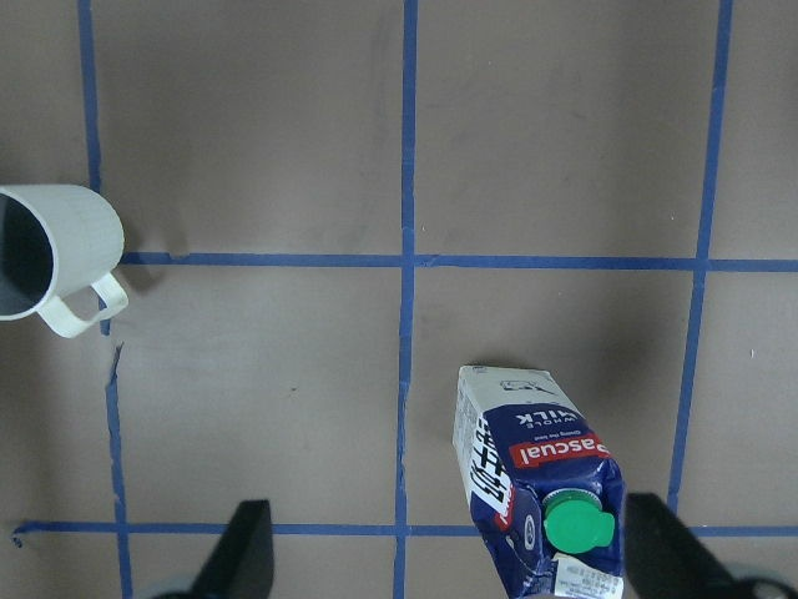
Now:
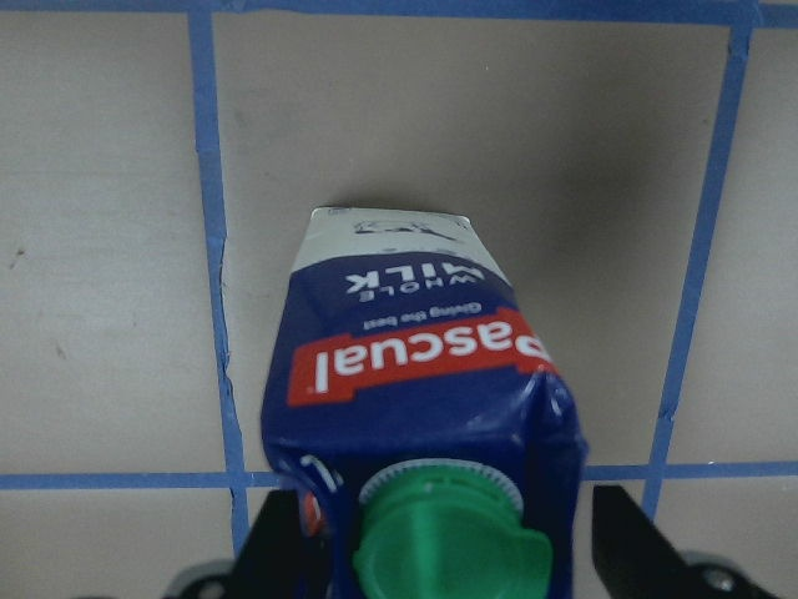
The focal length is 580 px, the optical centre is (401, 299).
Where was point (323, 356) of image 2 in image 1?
[522, 450]
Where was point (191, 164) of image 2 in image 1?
[395, 342]
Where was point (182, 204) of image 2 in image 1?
[388, 363]
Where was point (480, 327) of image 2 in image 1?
[582, 440]
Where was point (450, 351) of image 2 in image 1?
[572, 449]
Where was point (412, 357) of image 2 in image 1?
[557, 451]
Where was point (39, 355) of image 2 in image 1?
[293, 448]
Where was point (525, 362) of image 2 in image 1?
[601, 454]
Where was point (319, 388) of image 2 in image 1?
[525, 462]
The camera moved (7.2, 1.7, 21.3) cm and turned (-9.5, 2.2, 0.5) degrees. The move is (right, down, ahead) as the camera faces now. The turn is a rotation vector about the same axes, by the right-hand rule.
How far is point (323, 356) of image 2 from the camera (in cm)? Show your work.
Match in image 1: (522, 450)
Lens distortion: small
With the camera's turn undone = (522, 450) rotated by (9.5, -2.2, -0.5) degrees = (497, 349)
Parallax in x = 497 - 323 = 174 px
Pixels from centre = 497 - 401 = 96 px
Depth = (focal length · move right - pixels from centre · move ahead) / parallax = (580 · 7.2 - 96 · 21.3) / 174 = (4176 - 2044.8) / 174 = 2131.2 / 174 = 12.2 cm
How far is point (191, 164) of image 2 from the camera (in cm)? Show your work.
Match in image 1: (395, 342)
Lens distortion: small
With the camera's turn undone = (395, 342) rotated by (9.5, -2.2, -0.5) degrees = (373, 246)
Parallax in x = 373 - 191 = 182 px
Pixels from centre = 373 - 401 = -28 px
Depth = (focal length · move right - pixels from centre · move ahead) / parallax = (580 · 7.2 - (-28) · 21.3) / 182 = (4176 - (-596.4)) / 182 = 4772.4 / 182 = 26.2 cm
